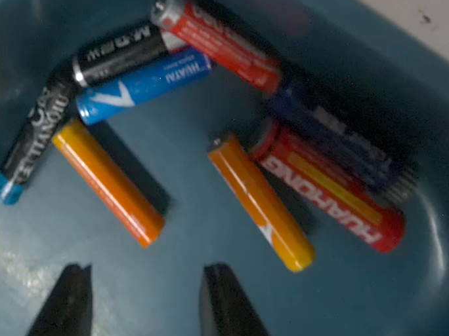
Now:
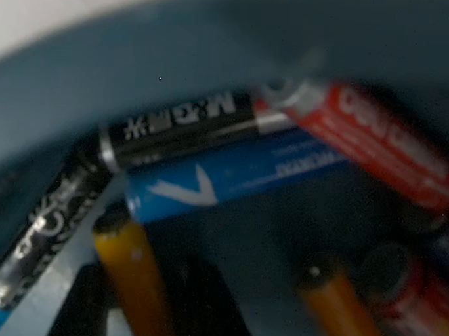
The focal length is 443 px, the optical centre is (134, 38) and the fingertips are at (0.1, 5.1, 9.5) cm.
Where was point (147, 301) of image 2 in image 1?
[106, 170]
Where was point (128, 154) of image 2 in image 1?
[91, 72]
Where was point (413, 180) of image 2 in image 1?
[247, 61]
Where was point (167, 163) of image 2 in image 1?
[113, 80]
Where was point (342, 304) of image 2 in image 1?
[235, 156]
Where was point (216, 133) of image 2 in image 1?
[140, 54]
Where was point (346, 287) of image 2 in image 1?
[237, 146]
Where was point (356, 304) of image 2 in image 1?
[244, 155]
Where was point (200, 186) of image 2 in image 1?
[121, 94]
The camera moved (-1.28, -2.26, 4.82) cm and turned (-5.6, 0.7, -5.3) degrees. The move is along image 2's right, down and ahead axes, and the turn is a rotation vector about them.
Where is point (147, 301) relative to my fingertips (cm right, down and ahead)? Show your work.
Match in image 1: (106, 170)
Lens distortion: small
Without the rotation = (106, 170) rotated by (5.6, -0.7, 5.3) degrees = (91, 121)
Shift in y = 121 − 301 = -180 px
Pixels from centre = 121 − 38 = 83 px
Depth = (focal length × move down − pixels from centre × move ahead) / shift = (443 × (-2.26) − 83 × 4.82) / (-180) = (-1001.18 − 400.06) / (-180) = -1401.24 / (-180) = 7.8 cm
Right of the camera ≈ 0.2 cm
Down from the camera ≈ 4.3 cm
From the fingertips = (right, down, depth) − fingertips = (0.2, 4.3, 7.8) − (0.1, 5.1, 9.5) = (0.1, -0.8, -1.7) cm
Would the fingertips close on that exact spot? maybe
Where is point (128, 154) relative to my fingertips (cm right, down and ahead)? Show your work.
Match in image 1: (91, 72)
Lens distortion: small
Without the rotation = (91, 72) rotated by (5.6, -0.7, 5.3) degrees = (85, 24)
Shift in y = 24 − 154 = -130 px
Pixels from centre = 24 − 38 = -14 px
Depth = (focal length × move down − pixels from centre × move ahead) / shift = (443 × (-2.26) − (-14) × 4.82) / (-130) = (-1001.18 − (-67.48)) / (-130) = -933.7 / (-130) = 7.2 cm
Right of the camera = (x − centre x) × depth / focal length = (128 − 134) × 7.2 / 443 = -0.1 cm
Down from the camera = (y − centre y) × depth / focal length = (154 − 38) × 7.2 / 443 = 1.9 cm
From the fingertips = (right, down, depth) − fingertips = (-0.1, 1.9, 7.2) − (0.1, 5.1, 9.5) = (-0.2, -3.2, -2.3) cm
Would the fingertips close on that exact spot? no
